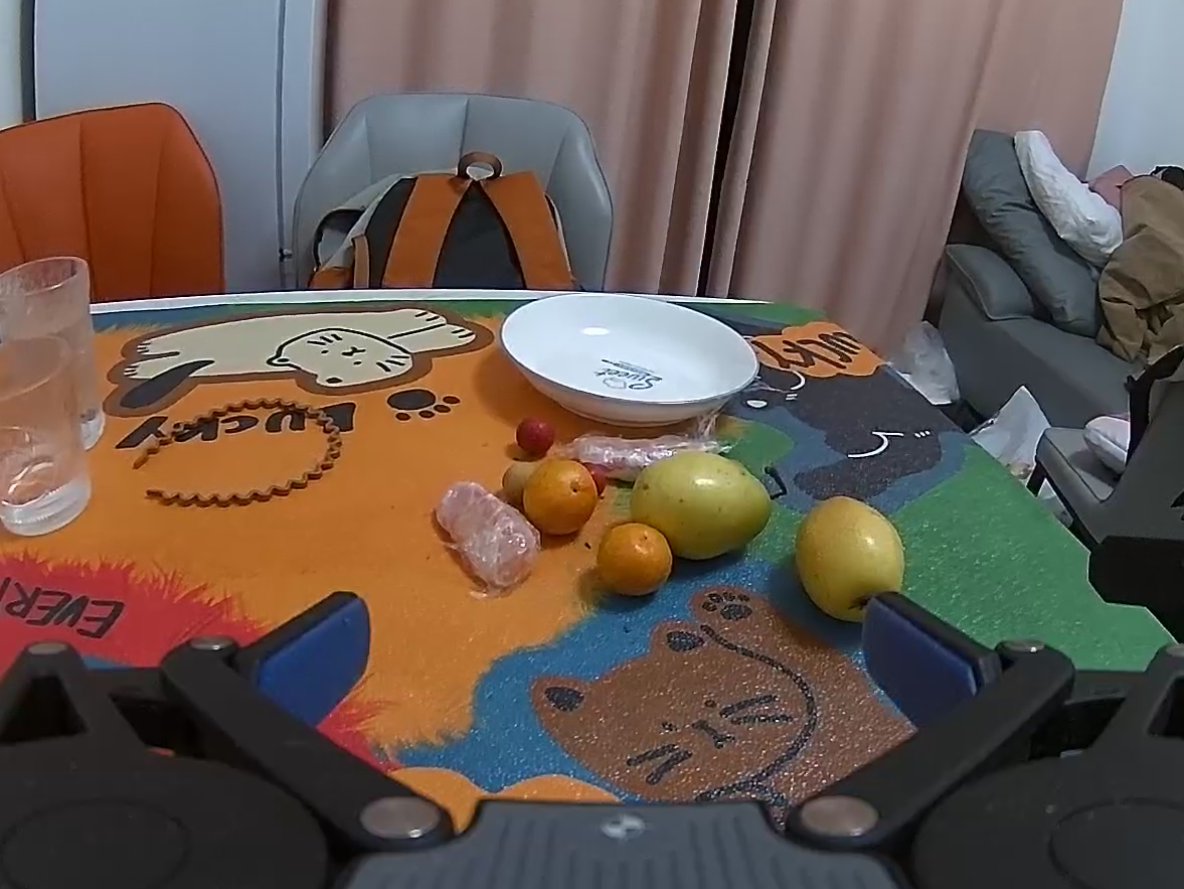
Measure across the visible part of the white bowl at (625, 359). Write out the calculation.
True size: about 20.0 cm
Opposite edges: (501, 344), (755, 376)
Size in the image = sqrt((755 - 501)^2 + (376 - 344)^2) = 256 px
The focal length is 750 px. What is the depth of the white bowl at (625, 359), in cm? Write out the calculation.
Distance = focal length * true size / size in the image = 750 * 20.0 / 256 = 58.6 cm
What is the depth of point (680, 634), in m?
0.381
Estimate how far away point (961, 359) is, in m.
2.154
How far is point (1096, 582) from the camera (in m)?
0.171
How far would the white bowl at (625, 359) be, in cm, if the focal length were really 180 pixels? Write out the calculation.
Distance = focal length * true size / size in the image = 180 * 20.0 / 256 = 14.1 cm
